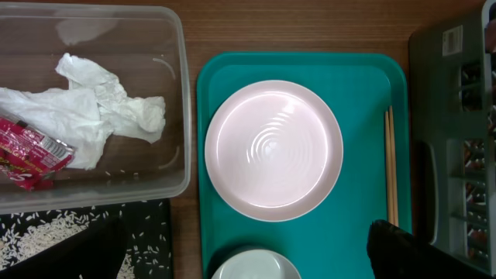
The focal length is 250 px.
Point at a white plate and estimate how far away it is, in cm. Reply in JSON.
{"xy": [274, 140], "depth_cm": 34.8}
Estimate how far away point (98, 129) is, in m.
0.301
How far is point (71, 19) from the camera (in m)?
0.234
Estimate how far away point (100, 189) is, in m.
0.280
